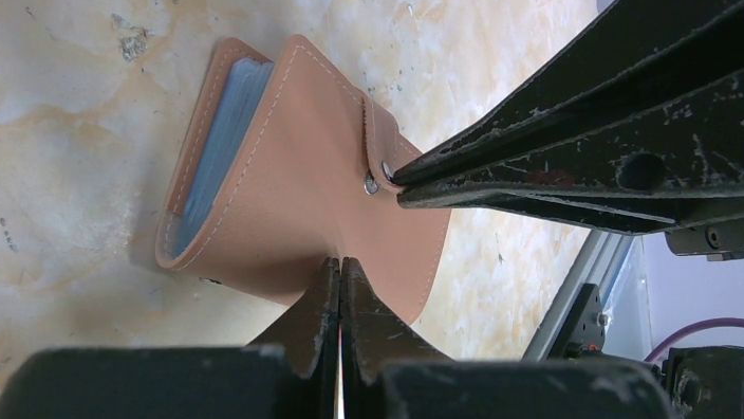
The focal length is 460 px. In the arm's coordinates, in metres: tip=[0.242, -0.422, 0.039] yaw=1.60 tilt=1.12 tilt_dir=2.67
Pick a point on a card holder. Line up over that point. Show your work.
Card holder: pixel (303, 208)
Spot straight below the gripper: (290, 264)
Gap right in the picture ≈ -0.016 m (measured parallel to the ground, though from here the point appears right of the landing spot)
Gap up in the picture ≈ 0.019 m
Picture right, in the arm's axes = (cos(yaw), sin(yaw)) = (cos(1.60), sin(1.60)) = (-0.029, 1.000)
Picture up, in the arm's axes = (-sin(yaw), cos(yaw)) = (-1.000, -0.029)
Move = gap right × picture right + gap up × picture up = -0.016 × (-0.029, 1.000) + 0.019 × (-1.000, -0.029) = (-0.019, -0.017) m
Goal = tip + move = (0.242, -0.422) + (-0.019, -0.017) = (0.223, -0.439) m
Length of the move = √((-0.019)² + (-0.017)²) = 0.025 m
Lined up to begin with (within 0.02 m)? 0.025 ≥ 0.02, so no
